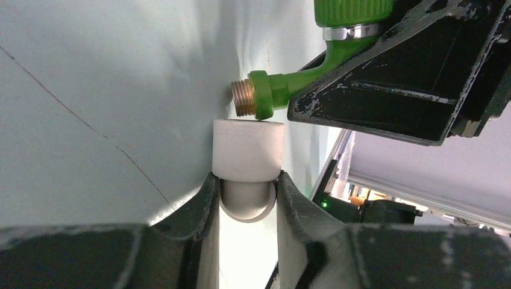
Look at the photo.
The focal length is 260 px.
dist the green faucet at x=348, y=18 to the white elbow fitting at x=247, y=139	7.4 centimetres.
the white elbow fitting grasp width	3.4 centimetres.
